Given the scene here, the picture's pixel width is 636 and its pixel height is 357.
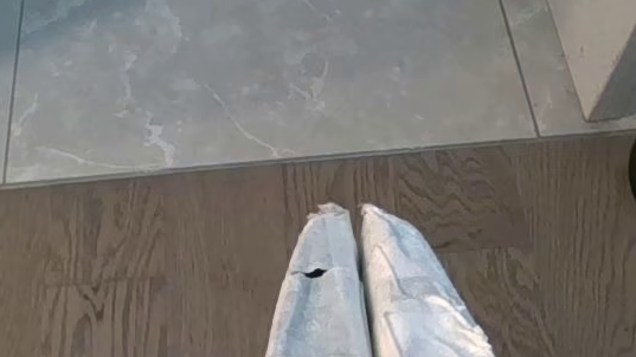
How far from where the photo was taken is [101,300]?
0.780 meters

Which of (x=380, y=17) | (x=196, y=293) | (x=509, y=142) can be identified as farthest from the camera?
(x=380, y=17)

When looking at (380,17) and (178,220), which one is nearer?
(178,220)

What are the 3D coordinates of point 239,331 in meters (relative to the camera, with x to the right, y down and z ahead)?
(-0.081, 0.156, 0.765)

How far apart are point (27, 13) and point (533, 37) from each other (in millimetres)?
638

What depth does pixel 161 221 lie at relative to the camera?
833 mm

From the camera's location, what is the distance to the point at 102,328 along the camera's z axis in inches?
30.06

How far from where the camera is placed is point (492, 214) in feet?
2.771

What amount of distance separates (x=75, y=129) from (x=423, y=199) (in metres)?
0.409

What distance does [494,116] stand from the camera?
918 mm

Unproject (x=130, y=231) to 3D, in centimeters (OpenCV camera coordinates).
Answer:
(-20.5, 5.8, 82.7)

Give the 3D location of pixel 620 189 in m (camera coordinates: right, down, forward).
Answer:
(0.330, 0.014, 0.864)

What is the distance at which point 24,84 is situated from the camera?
3.077ft

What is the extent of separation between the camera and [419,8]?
1.013 metres

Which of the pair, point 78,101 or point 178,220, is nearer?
point 178,220

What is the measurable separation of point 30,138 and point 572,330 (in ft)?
2.083

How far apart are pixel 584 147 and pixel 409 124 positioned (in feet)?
0.654

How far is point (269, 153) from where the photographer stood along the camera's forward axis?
885 mm

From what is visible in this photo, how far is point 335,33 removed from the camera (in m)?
0.987

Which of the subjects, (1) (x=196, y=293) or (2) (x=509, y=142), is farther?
(2) (x=509, y=142)

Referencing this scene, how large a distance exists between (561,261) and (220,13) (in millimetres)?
518

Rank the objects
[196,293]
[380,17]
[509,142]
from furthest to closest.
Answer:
1. [380,17]
2. [509,142]
3. [196,293]

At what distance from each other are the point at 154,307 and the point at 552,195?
447 mm
